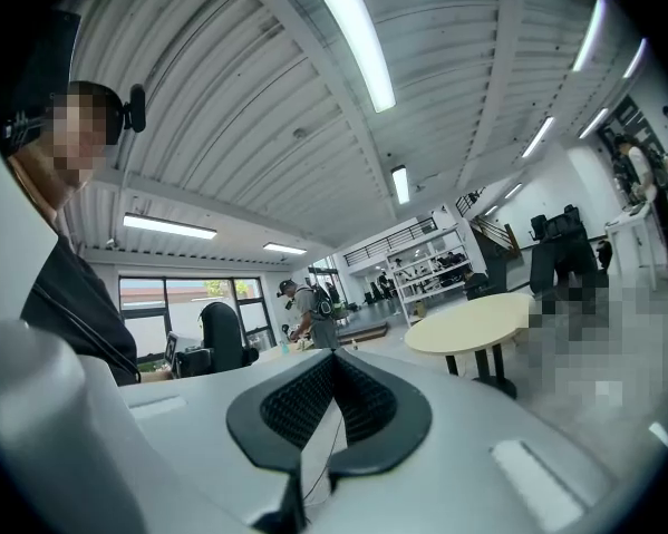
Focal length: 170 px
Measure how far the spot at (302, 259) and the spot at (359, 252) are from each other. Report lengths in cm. 304 centimetres
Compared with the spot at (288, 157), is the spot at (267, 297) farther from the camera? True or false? True
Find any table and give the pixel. (476, 318)
